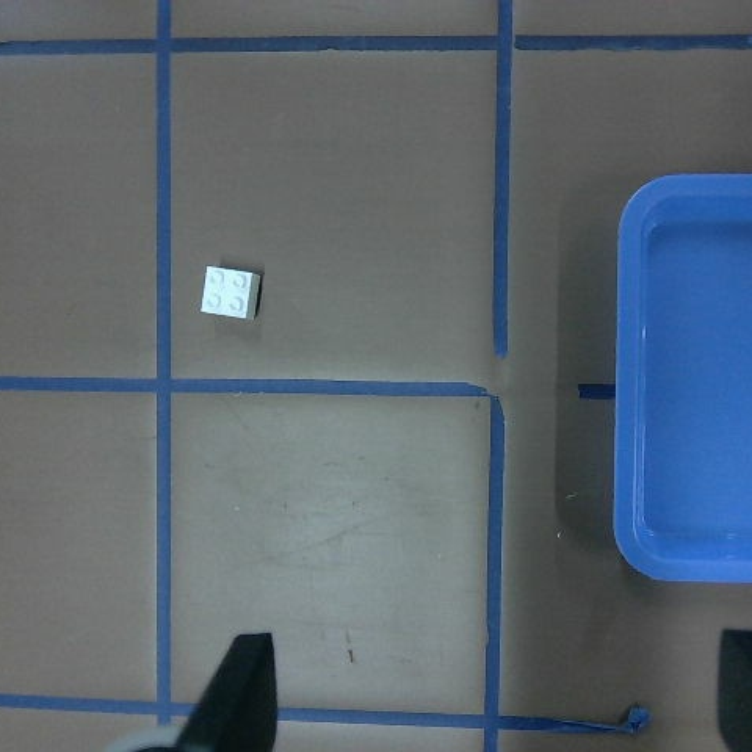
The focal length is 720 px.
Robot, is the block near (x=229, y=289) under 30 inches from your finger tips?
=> Yes.
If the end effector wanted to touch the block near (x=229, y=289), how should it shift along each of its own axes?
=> 6.5 inches left, 3.3 inches up, 14.3 inches forward.
